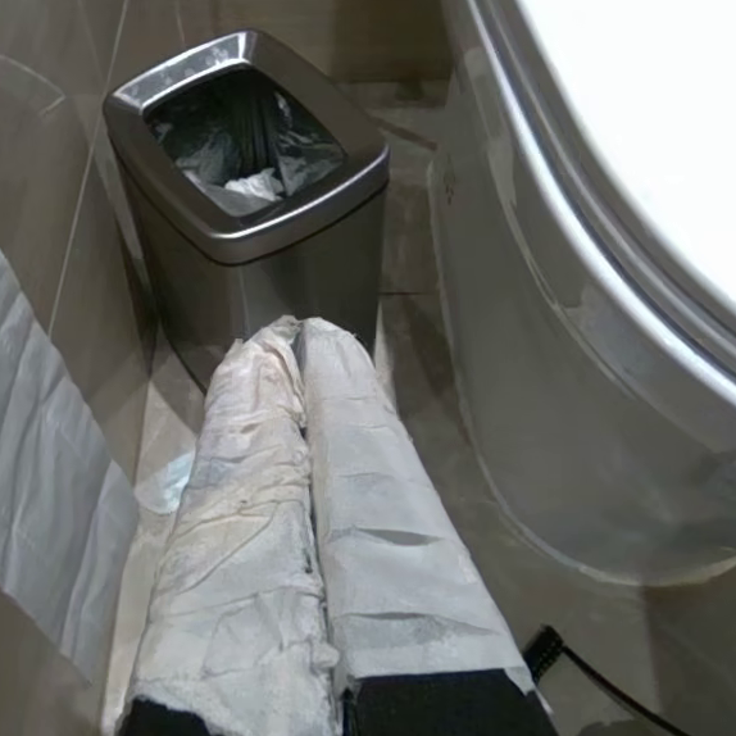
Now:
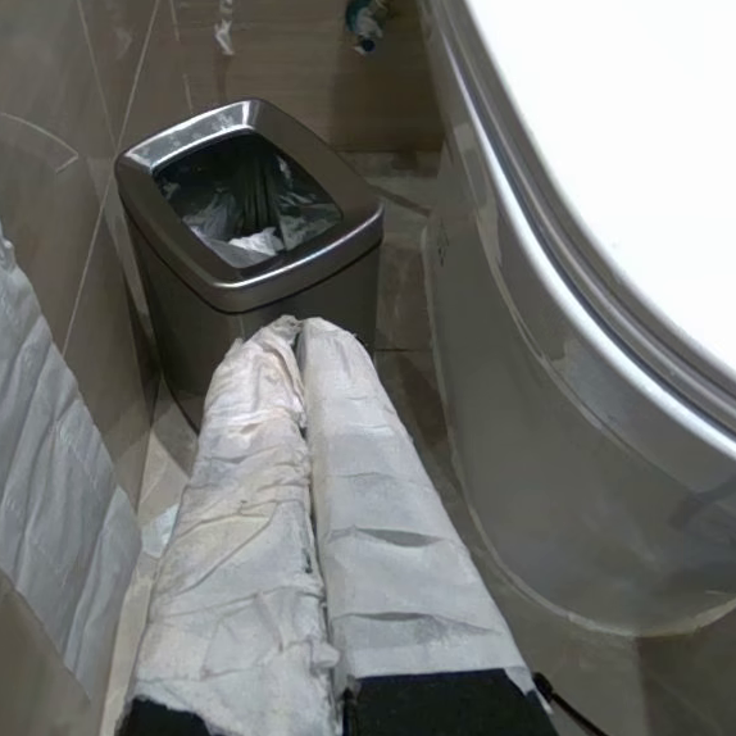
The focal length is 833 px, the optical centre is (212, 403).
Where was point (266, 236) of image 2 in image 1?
[264, 178]
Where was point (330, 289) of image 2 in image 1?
[333, 236]
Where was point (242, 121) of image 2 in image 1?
[238, 54]
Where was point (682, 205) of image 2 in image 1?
[720, 149]
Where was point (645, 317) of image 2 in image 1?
[678, 274]
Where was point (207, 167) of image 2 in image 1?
[201, 105]
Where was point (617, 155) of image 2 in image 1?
[648, 93]
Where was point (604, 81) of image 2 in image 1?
[634, 8]
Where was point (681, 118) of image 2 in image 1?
[719, 49]
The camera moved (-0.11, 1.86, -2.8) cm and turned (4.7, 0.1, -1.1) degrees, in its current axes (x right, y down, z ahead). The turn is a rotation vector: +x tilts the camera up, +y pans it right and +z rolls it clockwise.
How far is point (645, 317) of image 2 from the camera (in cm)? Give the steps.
Match in image 1: (678, 274)
Lens distortion: small
With the camera's turn undone = (678, 274) rotated by (-4.7, -0.1, 1.1) degrees = (674, 352)
Parallax in y = 352 − 317 = 35 px
Pixels from centre = 352 − 403 = -51 px
Depth = (focal length × move down − pixels from centre × move ahead) / parallax = (833 × 1.86 − (-51) × (-2.8)) / 35 = (1549.38 − 142.8) / 35 = 1406.58 / 35 = 40.2 cm
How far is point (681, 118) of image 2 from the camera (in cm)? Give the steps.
Match in image 1: (719, 49)
Lens distortion: too large to triangulate
Depth by eye ≈ 46.2 cm
